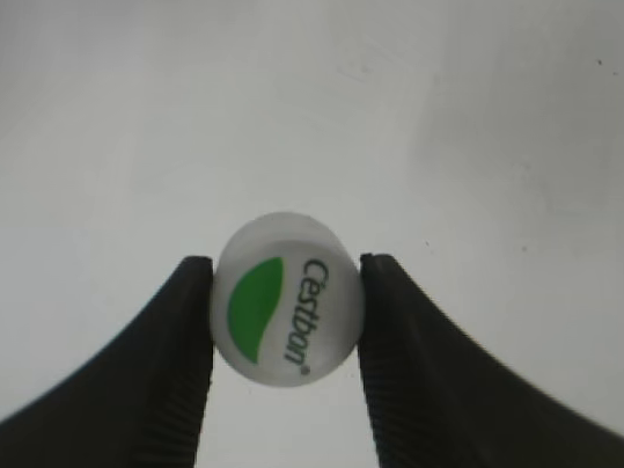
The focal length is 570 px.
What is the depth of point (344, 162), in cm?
16.2
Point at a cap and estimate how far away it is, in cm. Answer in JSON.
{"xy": [288, 316], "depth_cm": 10.5}
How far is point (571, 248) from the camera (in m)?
0.161
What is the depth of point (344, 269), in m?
0.107
